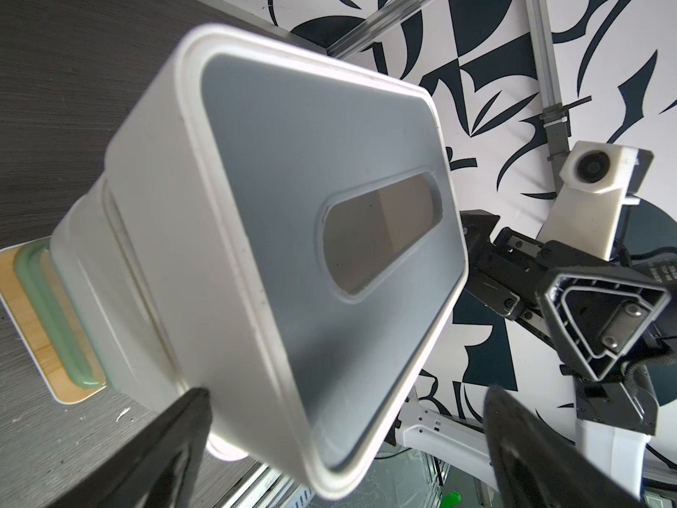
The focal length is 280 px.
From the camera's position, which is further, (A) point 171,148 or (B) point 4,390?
(B) point 4,390

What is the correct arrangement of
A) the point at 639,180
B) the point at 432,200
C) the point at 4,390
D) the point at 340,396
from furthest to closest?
the point at 4,390, the point at 639,180, the point at 432,200, the point at 340,396

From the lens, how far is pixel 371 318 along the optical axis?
10.5cm

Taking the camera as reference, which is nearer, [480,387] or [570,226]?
[570,226]

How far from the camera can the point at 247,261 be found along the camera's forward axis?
0.068 metres

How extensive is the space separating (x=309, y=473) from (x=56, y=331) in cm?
26.4

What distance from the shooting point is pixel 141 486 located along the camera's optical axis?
0.067 metres

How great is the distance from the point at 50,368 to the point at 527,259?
1.285 feet

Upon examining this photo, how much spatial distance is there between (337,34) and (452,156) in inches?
16.80

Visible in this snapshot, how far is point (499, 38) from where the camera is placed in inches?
22.68

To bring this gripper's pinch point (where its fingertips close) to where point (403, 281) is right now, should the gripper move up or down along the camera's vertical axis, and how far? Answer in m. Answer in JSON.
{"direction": "up", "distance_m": 0.036}

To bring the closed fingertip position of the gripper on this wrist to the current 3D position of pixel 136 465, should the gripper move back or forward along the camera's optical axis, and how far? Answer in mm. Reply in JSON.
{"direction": "back", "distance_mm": 30}

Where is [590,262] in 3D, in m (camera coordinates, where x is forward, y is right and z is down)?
(0.189, 0.168, 0.005)

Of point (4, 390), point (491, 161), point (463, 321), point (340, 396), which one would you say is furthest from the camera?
point (463, 321)

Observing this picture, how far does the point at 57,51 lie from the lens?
0.322 metres

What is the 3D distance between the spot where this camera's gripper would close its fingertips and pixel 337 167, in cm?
7.6

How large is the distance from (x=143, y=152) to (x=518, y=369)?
857 millimetres

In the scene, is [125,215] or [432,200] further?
[432,200]

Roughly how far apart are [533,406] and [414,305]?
80.0cm

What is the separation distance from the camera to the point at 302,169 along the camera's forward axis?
0.282ft

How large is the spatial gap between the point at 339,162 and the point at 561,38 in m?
0.696

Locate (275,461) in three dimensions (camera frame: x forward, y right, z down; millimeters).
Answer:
(82, -18, 55)

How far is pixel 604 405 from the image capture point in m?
0.269

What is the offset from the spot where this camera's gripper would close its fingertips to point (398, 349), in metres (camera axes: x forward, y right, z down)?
(0.020, 0.024, -0.011)

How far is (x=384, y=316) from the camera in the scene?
0.111 meters

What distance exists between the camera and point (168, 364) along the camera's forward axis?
0.349 ft

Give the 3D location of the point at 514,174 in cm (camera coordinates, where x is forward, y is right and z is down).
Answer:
(61.7, 38.6, -16.4)
